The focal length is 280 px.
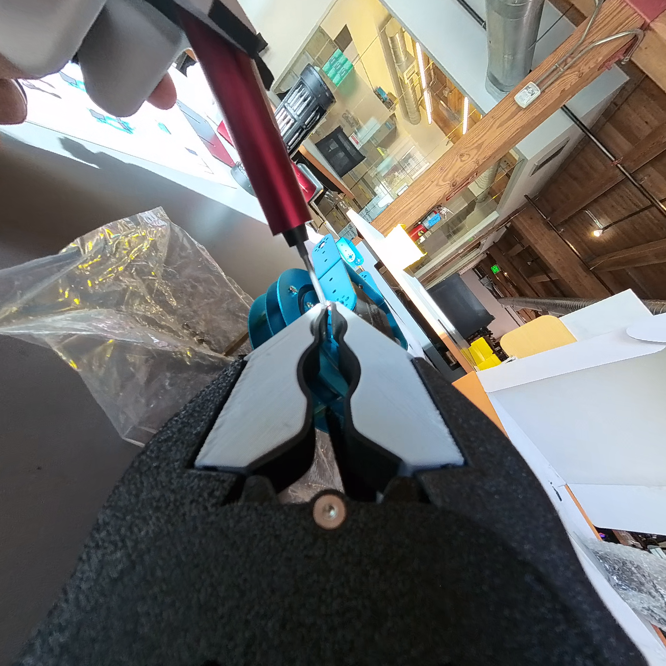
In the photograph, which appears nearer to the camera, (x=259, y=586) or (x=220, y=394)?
(x=259, y=586)

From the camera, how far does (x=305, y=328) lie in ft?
0.363

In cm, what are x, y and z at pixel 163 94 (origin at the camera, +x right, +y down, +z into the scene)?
(-7.9, -11.1, 13.0)

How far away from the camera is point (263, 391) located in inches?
3.24

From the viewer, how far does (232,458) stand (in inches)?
2.55

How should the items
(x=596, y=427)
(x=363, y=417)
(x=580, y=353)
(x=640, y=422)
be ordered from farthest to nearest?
(x=596, y=427) > (x=640, y=422) > (x=580, y=353) > (x=363, y=417)

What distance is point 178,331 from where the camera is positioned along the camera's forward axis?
0.597 ft

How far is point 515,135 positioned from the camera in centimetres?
218.4

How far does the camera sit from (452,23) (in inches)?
135.72

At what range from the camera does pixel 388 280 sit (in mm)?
1479

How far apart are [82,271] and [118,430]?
0.076m

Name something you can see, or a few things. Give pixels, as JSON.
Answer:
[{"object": "blue metal assembly", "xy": [324, 284]}]

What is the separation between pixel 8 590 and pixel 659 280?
6869mm

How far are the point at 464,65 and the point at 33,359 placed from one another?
197.78 inches

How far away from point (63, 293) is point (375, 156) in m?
4.868

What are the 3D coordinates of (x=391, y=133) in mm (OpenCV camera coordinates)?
(845, -2897, 4063)

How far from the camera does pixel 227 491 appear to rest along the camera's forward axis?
58mm

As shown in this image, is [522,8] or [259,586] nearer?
[259,586]
